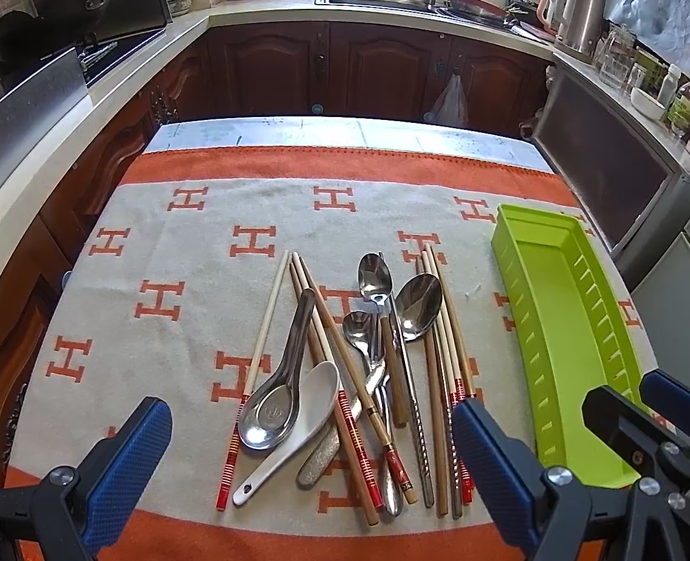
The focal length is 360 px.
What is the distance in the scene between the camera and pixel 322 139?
1.660 ft

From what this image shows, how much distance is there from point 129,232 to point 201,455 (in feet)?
0.89

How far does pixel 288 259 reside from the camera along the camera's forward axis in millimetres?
352

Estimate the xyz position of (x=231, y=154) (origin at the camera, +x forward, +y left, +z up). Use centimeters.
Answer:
(46.1, 15.3, 17.6)

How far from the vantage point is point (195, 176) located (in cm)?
42.9

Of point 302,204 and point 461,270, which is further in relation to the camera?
point 302,204

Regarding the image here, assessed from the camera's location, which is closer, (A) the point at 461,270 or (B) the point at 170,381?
(B) the point at 170,381

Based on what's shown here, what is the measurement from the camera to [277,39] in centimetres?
86.5

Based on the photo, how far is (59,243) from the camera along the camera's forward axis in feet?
1.20

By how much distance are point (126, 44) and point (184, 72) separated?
17.3 centimetres

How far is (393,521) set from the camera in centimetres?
21.3

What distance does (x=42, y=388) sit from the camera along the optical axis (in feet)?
0.78

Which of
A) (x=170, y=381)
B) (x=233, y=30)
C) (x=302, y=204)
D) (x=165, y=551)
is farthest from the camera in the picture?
(x=233, y=30)

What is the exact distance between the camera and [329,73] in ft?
3.17

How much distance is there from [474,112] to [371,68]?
0.38 m

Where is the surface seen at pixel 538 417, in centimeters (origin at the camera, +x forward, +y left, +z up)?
(25.7, -16.5, -11.2)

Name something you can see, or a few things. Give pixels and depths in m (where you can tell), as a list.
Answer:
- grey appliance (622, 171)
- steel soup spoon (276, 388): 0.267 m
- white ceramic spoon (294, 436): 0.244 m
- empty lime green tray (566, 324): 0.328 m
- table (322, 133): 0.516 m

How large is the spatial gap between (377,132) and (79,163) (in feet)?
1.46
